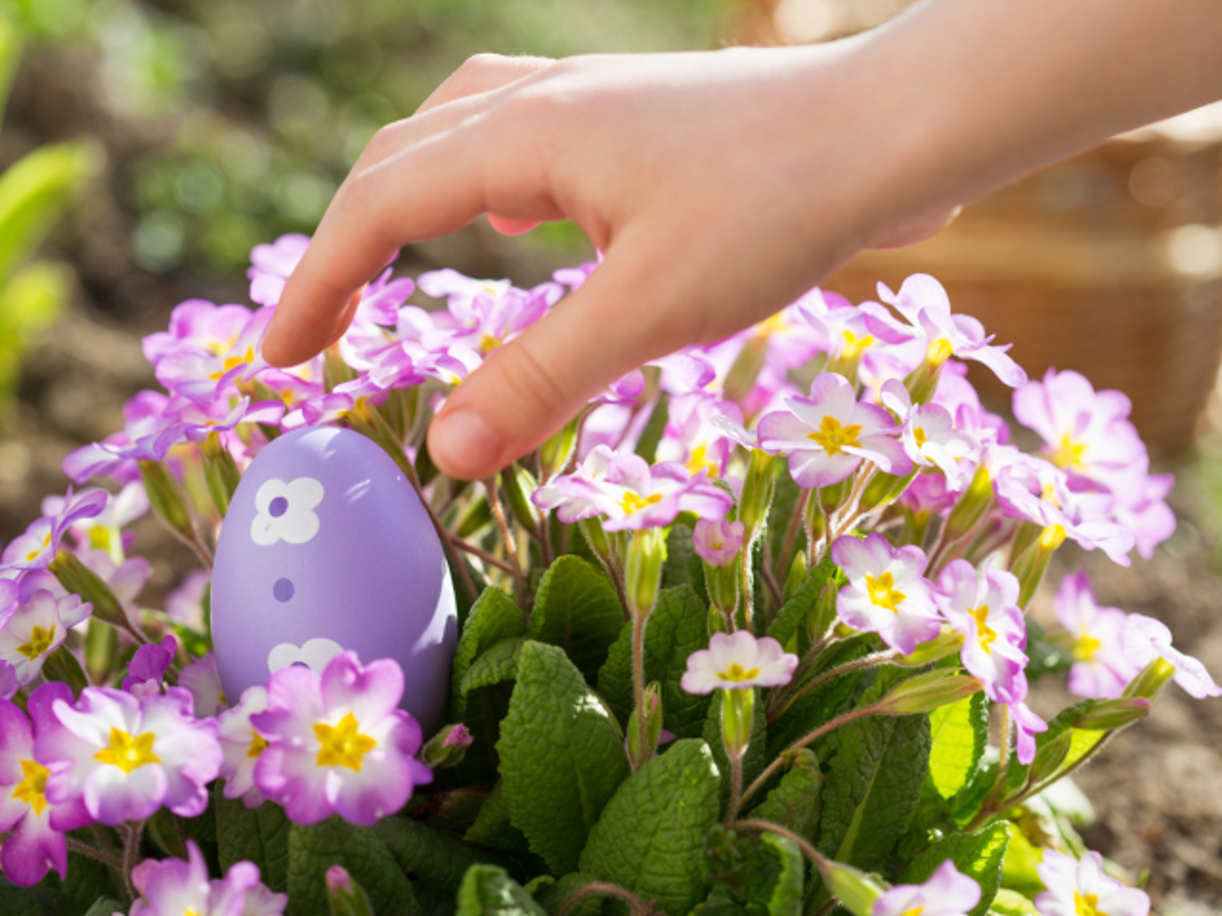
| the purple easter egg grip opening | 5 centimetres |
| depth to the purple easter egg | 33 centimetres |
